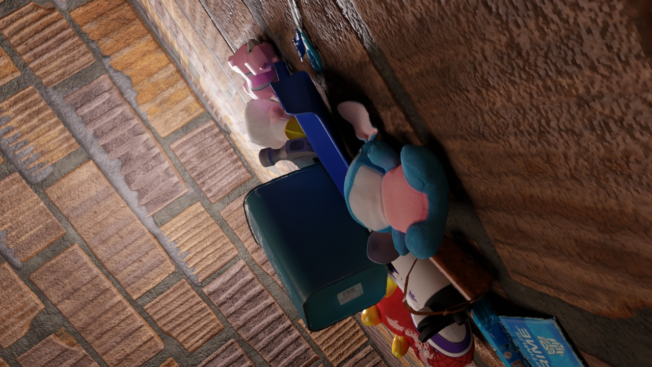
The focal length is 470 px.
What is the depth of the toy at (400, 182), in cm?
58.8
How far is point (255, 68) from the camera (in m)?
0.840
